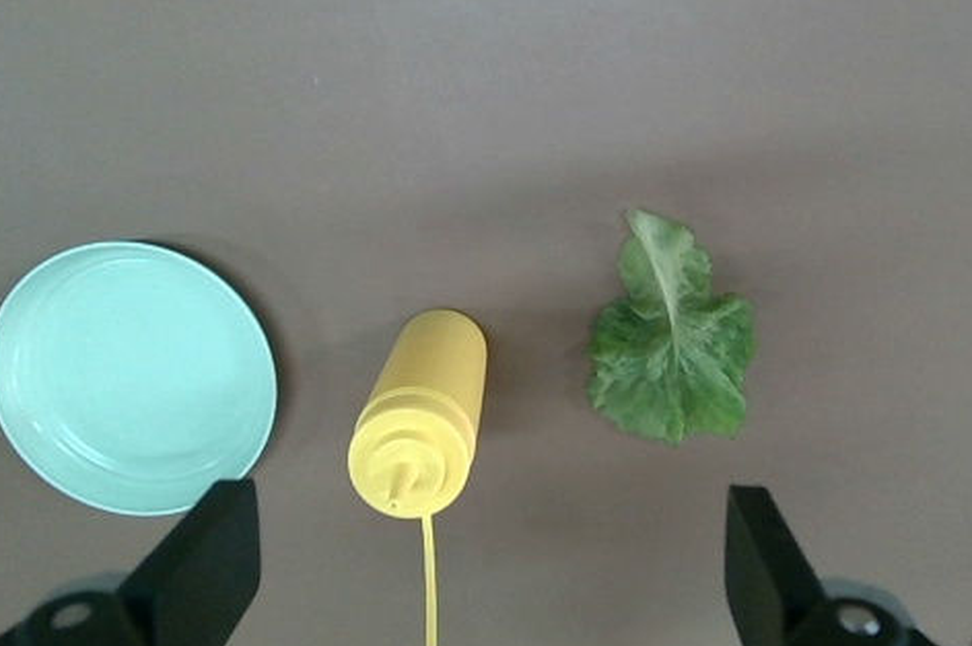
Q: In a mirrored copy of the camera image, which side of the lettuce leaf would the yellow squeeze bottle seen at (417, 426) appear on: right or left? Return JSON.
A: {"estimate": "right"}
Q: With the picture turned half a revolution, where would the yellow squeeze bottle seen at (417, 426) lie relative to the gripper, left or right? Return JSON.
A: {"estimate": "right"}
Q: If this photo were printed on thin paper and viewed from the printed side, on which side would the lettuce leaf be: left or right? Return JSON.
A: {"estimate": "right"}
